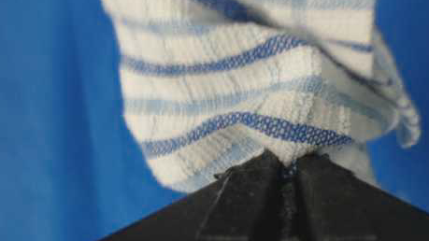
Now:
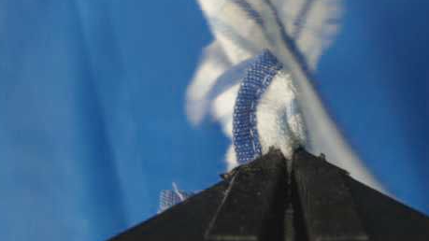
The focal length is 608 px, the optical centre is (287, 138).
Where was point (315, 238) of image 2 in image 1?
on the gripper
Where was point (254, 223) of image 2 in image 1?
on the gripper
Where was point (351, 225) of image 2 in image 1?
on the gripper
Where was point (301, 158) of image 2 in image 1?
on the gripper
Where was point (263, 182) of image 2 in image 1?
on the gripper
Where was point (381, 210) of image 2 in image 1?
on the gripper
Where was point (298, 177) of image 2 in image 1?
on the gripper
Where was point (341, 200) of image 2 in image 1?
on the gripper
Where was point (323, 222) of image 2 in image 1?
on the gripper
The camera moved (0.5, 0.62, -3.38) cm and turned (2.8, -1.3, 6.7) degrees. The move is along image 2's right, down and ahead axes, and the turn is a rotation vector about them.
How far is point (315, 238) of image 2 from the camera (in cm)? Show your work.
In image 1: it moves with the camera, so can't triangulate
Depth by eye ≈ 9.3 cm
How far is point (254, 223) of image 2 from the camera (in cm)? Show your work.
In image 1: it moves with the camera, so can't triangulate
Depth by eye ≈ 9.8 cm
